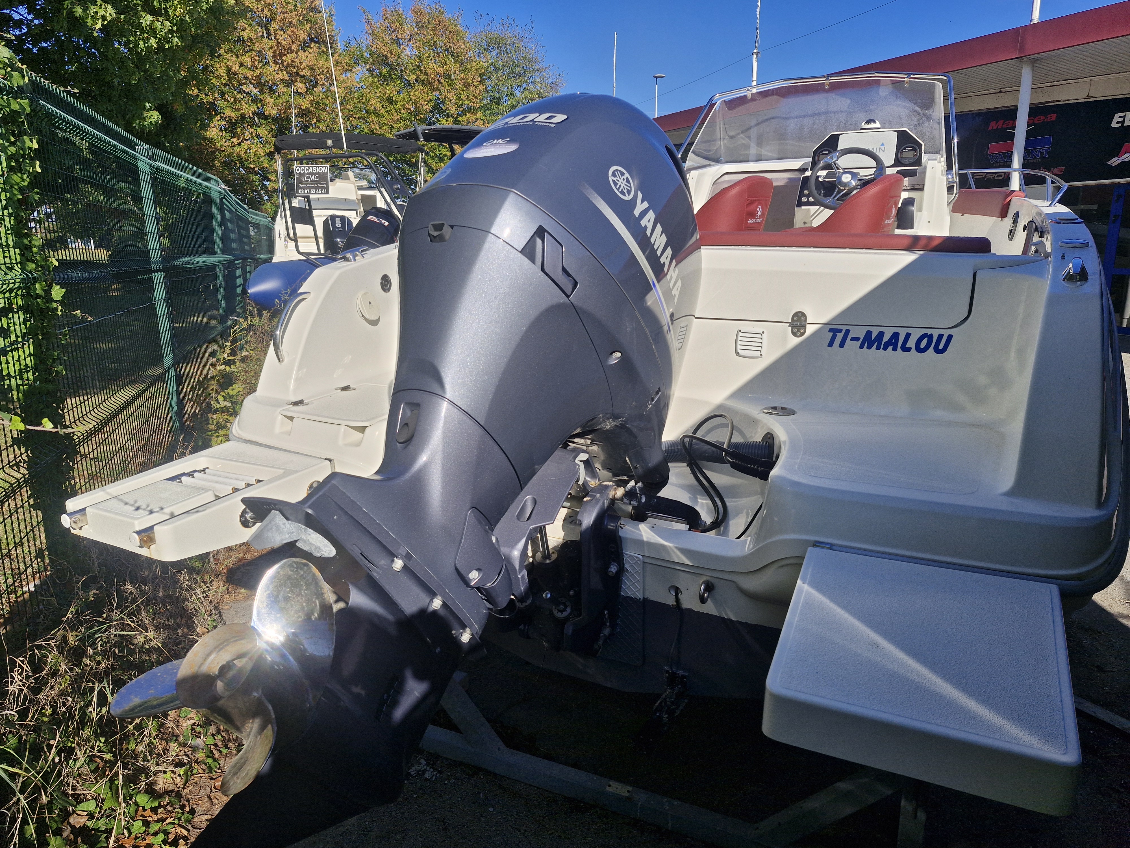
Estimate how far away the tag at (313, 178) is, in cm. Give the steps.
Endpoints: (294, 180), (329, 180)
Real size ≈ 36.1 cm
Size in the image = 329 − 294 = 35 px
Focal length ≈ 750 px
Depth = focal length × real size / size in the image = 750 × 36.1 / 35 = 773.6 cm
